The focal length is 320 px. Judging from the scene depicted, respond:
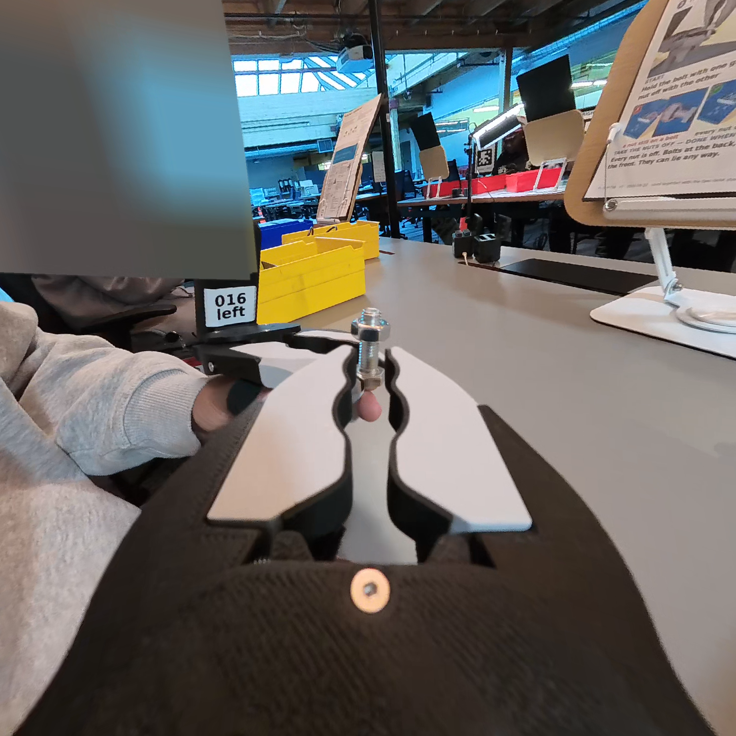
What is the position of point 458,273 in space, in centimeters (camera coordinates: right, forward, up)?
(20.0, 70.8, 20.8)

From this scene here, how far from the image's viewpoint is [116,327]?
2.985 ft

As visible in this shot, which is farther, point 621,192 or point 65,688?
point 621,192

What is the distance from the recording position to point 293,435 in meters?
0.084

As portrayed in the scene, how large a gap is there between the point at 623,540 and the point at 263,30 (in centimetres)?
706.0

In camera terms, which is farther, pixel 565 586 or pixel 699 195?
pixel 699 195

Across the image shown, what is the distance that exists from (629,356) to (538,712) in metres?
0.403

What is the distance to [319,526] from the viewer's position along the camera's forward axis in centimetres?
7.1

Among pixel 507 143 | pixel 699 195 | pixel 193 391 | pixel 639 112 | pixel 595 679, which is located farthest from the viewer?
pixel 507 143

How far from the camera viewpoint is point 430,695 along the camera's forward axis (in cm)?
4.1

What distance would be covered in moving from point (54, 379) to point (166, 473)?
0.127 m

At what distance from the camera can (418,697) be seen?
40 millimetres

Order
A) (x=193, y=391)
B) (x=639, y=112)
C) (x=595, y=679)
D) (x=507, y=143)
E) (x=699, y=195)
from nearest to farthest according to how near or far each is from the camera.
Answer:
(x=595, y=679) < (x=193, y=391) < (x=699, y=195) < (x=639, y=112) < (x=507, y=143)

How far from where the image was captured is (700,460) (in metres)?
0.222

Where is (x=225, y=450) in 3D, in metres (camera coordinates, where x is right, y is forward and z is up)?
(-0.035, 0.080, -0.021)

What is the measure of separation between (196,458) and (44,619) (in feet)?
0.702

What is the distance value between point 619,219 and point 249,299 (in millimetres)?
393

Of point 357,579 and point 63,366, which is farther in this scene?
point 63,366

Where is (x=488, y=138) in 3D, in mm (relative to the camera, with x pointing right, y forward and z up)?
(749, 1996, 1425)

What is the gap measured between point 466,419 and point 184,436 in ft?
0.801

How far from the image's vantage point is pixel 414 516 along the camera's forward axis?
0.233ft

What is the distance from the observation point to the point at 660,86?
320 mm

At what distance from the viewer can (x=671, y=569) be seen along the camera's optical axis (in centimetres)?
17.0
